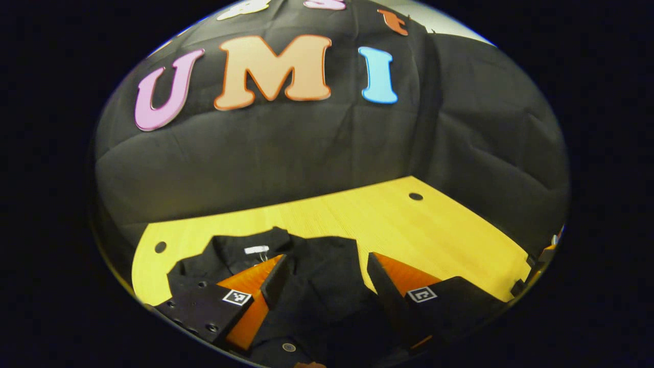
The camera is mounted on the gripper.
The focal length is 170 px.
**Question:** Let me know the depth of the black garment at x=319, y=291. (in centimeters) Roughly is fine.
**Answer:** I'd estimate 20 cm.

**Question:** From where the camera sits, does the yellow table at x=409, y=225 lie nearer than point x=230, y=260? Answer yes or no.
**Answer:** no

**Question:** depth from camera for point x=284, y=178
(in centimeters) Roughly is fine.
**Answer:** I'd estimate 50 cm.

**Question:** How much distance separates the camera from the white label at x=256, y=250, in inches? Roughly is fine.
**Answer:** 11 in or so.

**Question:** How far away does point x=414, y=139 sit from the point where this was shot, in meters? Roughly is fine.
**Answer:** Depth: 0.58 m.

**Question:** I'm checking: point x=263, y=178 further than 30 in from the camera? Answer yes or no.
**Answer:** no

